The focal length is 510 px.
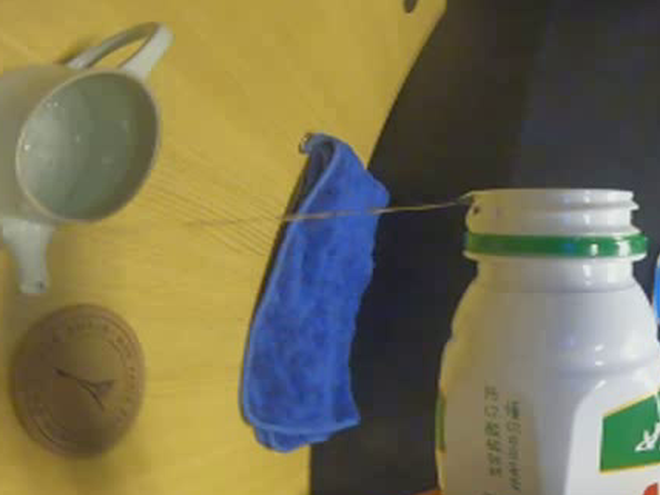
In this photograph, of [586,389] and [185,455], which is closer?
[586,389]

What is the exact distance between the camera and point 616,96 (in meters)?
0.454

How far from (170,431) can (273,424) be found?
11.0 cm

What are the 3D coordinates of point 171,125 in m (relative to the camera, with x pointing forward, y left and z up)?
(0.237, 0.086, 0.069)

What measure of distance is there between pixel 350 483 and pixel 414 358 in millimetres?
195

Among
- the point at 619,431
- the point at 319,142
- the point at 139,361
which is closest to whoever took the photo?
the point at 619,431

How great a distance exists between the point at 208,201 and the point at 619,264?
236 millimetres

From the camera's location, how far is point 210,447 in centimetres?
30.5

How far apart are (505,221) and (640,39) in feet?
1.704

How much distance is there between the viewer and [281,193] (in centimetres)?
35.4

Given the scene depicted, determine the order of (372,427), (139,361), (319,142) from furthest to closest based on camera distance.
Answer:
(372,427)
(319,142)
(139,361)

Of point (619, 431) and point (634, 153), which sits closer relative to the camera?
point (619, 431)

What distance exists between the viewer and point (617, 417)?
7.7 centimetres

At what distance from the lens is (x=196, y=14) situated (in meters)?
0.227

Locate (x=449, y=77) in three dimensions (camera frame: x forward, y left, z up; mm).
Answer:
(531, -119, 224)

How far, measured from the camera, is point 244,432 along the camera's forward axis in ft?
1.153

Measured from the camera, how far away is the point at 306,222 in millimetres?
369

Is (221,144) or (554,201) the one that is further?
(221,144)

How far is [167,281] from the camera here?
255 mm

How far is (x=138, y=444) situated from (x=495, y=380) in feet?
0.724

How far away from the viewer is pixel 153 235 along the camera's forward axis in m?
0.240

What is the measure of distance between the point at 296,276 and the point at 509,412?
284mm

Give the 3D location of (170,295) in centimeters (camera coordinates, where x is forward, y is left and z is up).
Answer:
(25.8, 8.9, -2.5)
